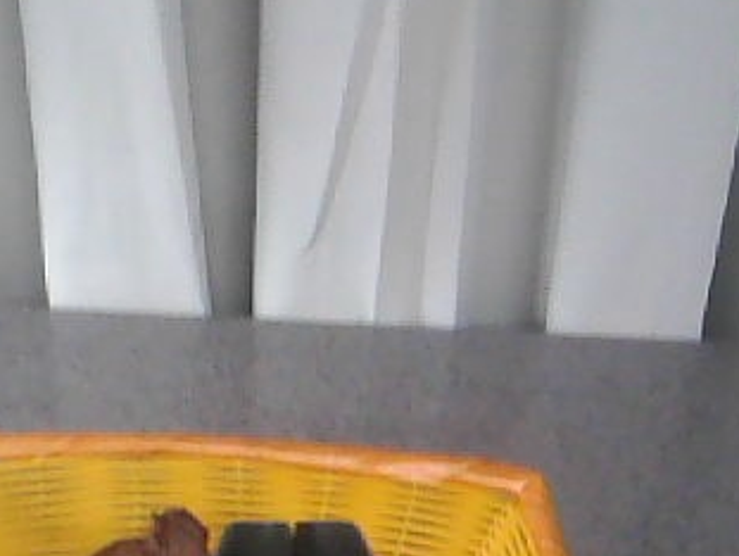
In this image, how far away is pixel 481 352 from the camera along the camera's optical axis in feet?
2.367

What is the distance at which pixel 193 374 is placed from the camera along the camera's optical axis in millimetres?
677

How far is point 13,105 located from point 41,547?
0.298m

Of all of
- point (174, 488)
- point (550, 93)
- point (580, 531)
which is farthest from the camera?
point (550, 93)

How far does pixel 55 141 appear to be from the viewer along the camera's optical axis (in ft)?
2.237

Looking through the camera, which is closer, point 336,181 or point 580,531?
point 580,531

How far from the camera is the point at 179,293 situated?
0.727 m

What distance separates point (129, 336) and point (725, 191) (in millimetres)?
360

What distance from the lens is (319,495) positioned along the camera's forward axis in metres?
0.520

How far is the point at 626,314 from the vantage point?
2.434 feet

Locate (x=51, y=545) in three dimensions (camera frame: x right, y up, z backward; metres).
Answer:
(-0.141, -0.119, -0.508)

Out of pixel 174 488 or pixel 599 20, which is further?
pixel 599 20

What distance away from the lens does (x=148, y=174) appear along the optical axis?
0.682 meters

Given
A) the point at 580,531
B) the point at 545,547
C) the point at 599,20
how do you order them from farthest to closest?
the point at 599,20 → the point at 580,531 → the point at 545,547

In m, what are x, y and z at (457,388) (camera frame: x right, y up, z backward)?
(0.051, -0.065, -0.687)

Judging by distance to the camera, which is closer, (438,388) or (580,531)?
(580,531)

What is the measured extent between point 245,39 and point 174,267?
0.477 ft

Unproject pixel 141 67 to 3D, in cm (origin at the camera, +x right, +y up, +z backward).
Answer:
(-12.6, 11.6, -64.5)

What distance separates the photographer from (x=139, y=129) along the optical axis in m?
0.667

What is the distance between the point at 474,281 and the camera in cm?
74.5

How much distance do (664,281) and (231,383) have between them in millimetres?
270

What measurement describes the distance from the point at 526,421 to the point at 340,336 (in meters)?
0.130

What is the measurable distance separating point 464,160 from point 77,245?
243 millimetres
